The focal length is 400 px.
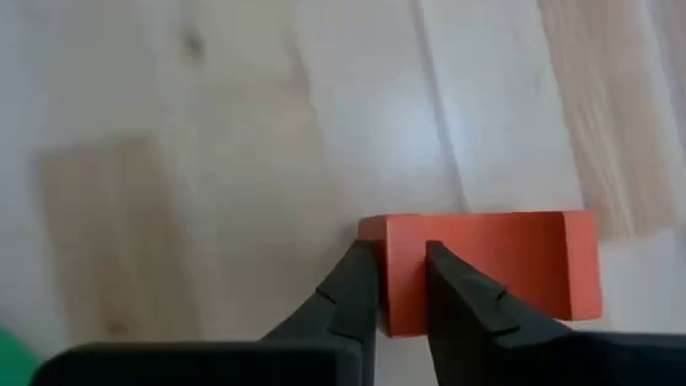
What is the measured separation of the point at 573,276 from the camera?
0.104 metres

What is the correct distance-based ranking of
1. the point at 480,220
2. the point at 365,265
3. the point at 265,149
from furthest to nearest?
the point at 265,149 → the point at 480,220 → the point at 365,265

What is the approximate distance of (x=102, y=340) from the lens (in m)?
0.129

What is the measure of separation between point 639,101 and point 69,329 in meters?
0.210

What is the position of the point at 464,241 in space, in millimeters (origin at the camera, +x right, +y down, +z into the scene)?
(33, 13, 108)

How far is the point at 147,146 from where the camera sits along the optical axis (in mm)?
129

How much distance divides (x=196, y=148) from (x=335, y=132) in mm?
45

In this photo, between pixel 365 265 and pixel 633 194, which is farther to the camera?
pixel 633 194

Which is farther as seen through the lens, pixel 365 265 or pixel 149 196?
pixel 149 196

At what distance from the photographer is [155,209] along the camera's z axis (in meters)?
0.128

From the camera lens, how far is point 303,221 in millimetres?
132

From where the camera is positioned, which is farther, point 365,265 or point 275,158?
point 275,158

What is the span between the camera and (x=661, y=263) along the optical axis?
143mm

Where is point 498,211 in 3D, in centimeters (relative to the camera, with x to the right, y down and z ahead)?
(5.5, 0.7, 13.8)

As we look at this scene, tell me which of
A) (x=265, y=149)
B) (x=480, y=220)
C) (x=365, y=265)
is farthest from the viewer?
(x=265, y=149)

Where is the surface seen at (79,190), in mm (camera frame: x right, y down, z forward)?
(-81, -1, 126)

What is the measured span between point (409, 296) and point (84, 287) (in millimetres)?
100

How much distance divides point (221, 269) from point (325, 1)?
0.095 metres

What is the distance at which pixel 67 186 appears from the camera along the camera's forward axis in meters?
0.126

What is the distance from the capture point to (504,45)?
14.1cm

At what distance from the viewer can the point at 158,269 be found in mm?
128

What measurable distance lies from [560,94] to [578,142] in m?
0.019

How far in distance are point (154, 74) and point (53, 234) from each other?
5.8cm
